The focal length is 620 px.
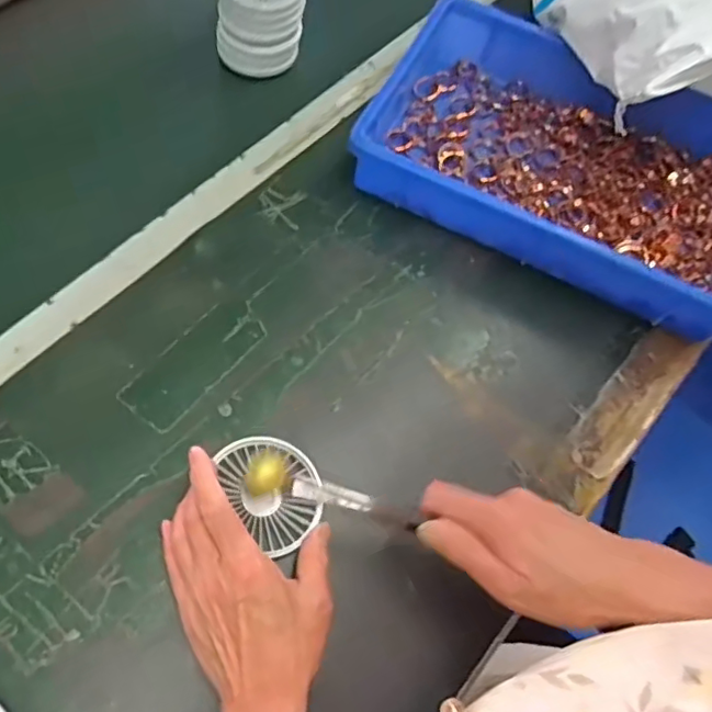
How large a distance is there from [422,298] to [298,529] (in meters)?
0.235

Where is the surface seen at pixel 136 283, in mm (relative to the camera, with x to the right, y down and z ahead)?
(-188, -61, 510)

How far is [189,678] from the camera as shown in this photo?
38.6 cm

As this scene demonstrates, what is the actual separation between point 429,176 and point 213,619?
0.398 metres

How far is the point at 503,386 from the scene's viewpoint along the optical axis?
0.543 m

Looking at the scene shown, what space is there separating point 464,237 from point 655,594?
0.340 m

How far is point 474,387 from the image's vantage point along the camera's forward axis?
1.757ft

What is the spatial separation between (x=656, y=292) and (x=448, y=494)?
280mm

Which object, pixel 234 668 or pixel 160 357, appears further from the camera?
pixel 160 357

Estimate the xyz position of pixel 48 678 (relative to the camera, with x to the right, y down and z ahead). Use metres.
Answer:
(-0.201, 0.212, 0.367)

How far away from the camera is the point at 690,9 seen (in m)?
0.553

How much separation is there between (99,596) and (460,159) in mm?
505

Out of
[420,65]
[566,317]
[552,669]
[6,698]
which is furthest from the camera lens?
[420,65]

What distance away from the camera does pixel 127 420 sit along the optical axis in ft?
1.500

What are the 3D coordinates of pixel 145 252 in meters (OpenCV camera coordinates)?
(-0.185, -0.089, 0.524)

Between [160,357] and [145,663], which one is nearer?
[145,663]

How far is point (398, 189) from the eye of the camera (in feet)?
1.906

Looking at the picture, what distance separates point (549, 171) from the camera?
0.647 metres

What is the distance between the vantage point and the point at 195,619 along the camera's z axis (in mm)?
380

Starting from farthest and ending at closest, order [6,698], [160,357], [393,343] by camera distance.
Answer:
[393,343]
[160,357]
[6,698]

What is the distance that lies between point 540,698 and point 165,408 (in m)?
0.314

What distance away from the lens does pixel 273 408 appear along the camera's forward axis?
488 mm

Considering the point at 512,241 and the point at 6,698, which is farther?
the point at 512,241
